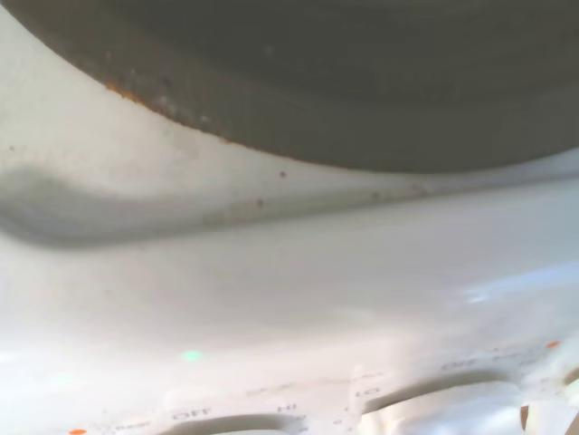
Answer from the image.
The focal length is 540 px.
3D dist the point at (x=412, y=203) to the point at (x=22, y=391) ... 3.4 inches.
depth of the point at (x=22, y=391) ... 4.1 inches.
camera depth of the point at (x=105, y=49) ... 4.5 inches.
